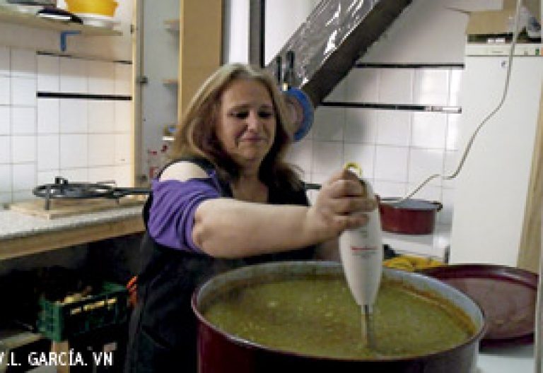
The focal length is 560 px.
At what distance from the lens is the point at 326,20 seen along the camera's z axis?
111 inches

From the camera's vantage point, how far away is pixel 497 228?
2.24 m

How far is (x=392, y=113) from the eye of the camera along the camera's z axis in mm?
3016

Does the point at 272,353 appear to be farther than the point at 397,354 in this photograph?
No

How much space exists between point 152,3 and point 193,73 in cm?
53

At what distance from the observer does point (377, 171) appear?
3078mm

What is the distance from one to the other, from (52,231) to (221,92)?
4.30 feet

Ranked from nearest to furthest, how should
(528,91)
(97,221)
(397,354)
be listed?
(397,354) → (528,91) → (97,221)

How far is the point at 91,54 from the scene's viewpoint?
3.14 m

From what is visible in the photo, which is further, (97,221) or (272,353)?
(97,221)

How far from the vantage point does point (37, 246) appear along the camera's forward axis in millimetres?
2311

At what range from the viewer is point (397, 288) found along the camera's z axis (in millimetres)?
896

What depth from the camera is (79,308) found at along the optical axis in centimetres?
243

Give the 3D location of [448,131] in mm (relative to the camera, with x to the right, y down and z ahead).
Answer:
(904, -283, 2861)

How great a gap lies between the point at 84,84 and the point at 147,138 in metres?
0.45

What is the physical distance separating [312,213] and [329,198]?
3.2 inches

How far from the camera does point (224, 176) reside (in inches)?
51.7

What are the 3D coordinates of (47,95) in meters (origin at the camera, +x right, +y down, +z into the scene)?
(-1.17, -0.48, 2.92)

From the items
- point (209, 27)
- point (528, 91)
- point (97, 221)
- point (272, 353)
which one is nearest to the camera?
point (272, 353)

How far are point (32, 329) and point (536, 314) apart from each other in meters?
2.34

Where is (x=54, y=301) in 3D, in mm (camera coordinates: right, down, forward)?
(-954, 506, 2469)

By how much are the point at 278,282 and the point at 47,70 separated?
2454 mm
